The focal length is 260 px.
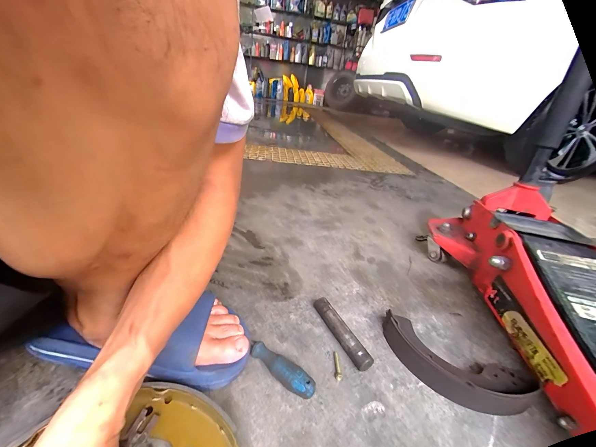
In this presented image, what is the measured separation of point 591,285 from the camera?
1.288 ft

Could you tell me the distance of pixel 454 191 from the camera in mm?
1131

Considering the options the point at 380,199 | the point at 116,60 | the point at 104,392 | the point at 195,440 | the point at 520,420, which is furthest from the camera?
the point at 380,199

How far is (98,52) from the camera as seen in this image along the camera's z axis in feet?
0.267

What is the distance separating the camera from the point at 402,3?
4.928 feet

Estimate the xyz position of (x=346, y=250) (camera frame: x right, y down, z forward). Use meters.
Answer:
(0.118, 0.065, 0.627)

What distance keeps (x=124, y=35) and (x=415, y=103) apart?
1672mm

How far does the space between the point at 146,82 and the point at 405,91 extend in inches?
66.61

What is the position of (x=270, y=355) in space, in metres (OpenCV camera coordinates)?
(-0.037, 0.176, 0.342)

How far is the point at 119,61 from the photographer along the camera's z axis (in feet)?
0.277

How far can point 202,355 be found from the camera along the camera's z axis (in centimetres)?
31.8

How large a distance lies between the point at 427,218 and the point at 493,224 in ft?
1.032

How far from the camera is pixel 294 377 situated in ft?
1.022

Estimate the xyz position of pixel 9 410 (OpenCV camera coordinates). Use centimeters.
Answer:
(-30.8, 20.0, 27.4)

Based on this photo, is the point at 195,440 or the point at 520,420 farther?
the point at 520,420

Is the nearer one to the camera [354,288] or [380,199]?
[354,288]

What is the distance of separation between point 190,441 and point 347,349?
0.710 feet

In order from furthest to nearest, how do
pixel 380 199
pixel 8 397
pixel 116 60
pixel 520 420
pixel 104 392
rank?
pixel 380 199 > pixel 520 420 > pixel 8 397 > pixel 104 392 > pixel 116 60

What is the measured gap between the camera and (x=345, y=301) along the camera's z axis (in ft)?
1.559

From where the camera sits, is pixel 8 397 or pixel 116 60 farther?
pixel 8 397

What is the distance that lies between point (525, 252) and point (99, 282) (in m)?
0.597

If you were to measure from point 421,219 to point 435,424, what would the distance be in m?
0.630

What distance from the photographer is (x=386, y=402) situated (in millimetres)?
325
